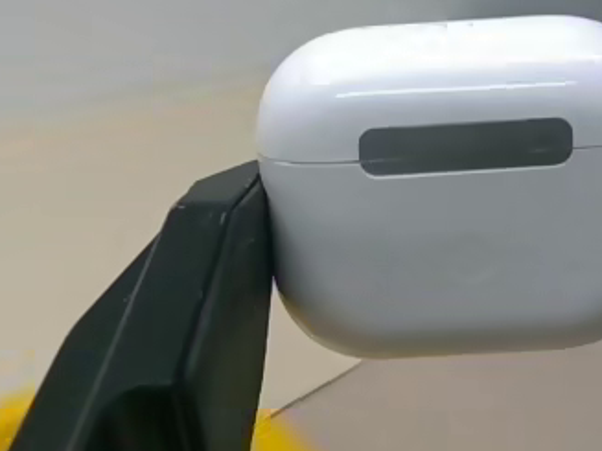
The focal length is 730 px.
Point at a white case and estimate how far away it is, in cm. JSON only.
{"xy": [464, 172], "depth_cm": 8.4}
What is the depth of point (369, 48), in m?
0.09
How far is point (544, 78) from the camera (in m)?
0.08
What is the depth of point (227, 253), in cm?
7.4
